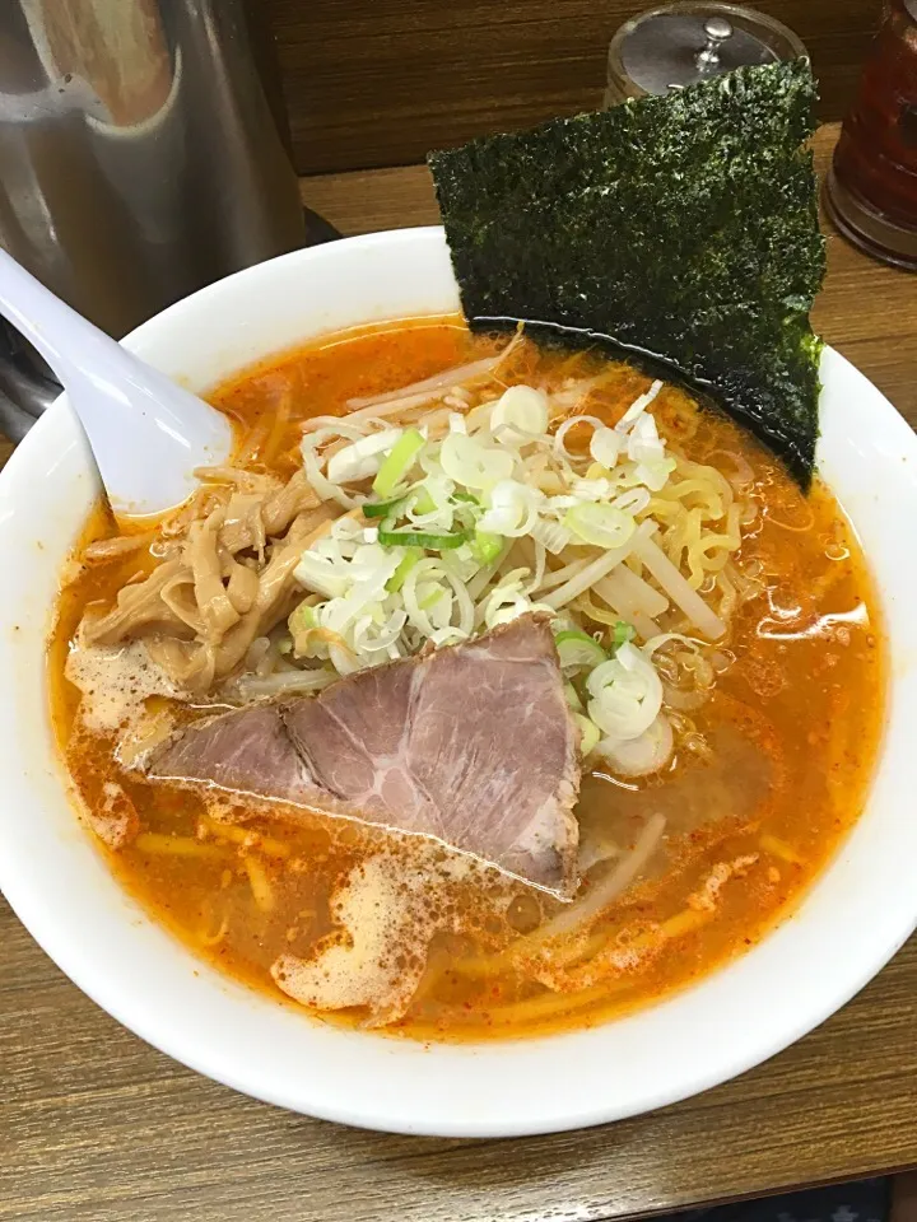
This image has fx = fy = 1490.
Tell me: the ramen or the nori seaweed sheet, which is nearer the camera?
ramen

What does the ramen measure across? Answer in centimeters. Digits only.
17.2

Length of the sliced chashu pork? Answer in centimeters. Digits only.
8.5

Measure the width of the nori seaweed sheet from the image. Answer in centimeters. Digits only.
9.3

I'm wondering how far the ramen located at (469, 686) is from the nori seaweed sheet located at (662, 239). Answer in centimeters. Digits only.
12.0

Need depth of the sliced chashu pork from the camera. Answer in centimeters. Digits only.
30.5

